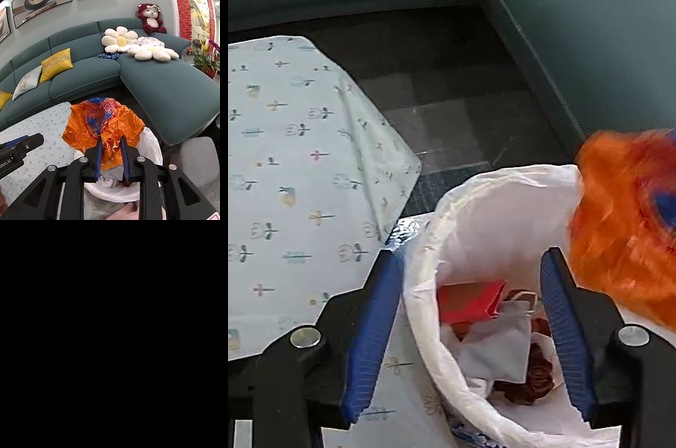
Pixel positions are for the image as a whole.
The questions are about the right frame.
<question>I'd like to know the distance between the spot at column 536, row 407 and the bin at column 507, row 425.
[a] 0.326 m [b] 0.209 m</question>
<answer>b</answer>
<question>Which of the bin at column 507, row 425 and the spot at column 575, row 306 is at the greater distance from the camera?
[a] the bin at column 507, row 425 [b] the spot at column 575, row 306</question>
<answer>a</answer>
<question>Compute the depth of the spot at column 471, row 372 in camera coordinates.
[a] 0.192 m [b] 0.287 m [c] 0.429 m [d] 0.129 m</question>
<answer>c</answer>
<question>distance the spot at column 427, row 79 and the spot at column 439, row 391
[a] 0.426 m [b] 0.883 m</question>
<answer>b</answer>
